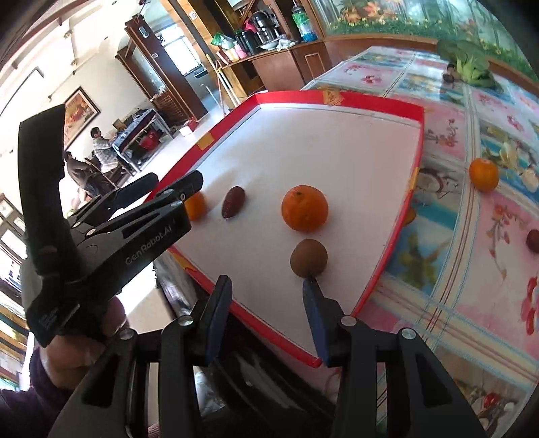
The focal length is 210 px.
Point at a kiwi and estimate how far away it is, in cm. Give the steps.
Location: (309, 258)
Edges: (299, 276), (319, 242)
Apparent size = √((319 - 299)² + (276 - 242)²) = 39 px
Real size ≈ 2.3 cm
Depth = focal length × real size / apparent size = 210 × 2.3 / 39 = 12.4 cm
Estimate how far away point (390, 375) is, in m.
0.051
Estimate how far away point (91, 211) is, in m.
0.120
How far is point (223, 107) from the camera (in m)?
1.987
